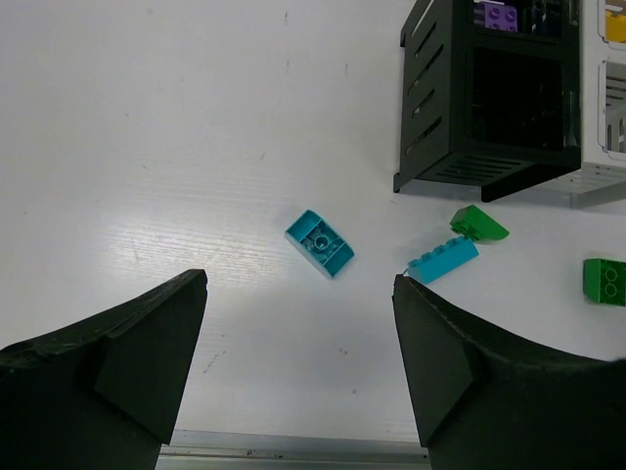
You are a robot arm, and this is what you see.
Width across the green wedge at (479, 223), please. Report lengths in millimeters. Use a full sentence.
The breadth of the green wedge at (479, 223) is about 28 millimeters.
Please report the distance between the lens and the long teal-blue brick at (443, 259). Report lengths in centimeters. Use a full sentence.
The depth of the long teal-blue brick at (443, 259) is 37.1 centimeters.
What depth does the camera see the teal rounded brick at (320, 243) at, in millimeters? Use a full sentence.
The teal rounded brick at (320, 243) appears at a camera distance of 362 millimeters.
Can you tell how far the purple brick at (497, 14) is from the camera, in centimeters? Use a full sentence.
The distance from the camera to the purple brick at (497, 14) is 34.5 centimeters.
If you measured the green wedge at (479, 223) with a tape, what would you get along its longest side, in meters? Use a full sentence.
Physically, the green wedge at (479, 223) is about 0.048 meters in length.
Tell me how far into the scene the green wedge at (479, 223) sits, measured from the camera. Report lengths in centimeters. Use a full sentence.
From where the picture was taken, the green wedge at (479, 223) is about 37.9 centimeters away.
